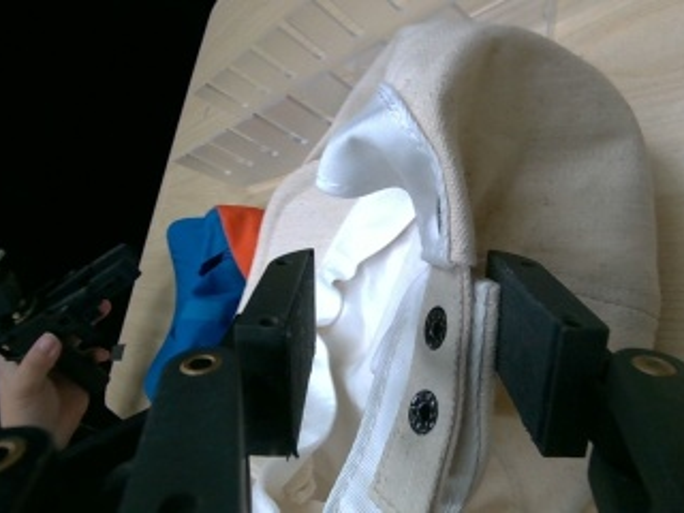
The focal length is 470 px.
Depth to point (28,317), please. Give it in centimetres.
40.9 cm
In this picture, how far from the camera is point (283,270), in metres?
0.096 m
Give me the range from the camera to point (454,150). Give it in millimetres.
92 mm
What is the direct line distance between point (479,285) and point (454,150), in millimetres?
27 mm
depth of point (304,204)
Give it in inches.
10.9 in
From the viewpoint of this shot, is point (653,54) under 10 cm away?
no
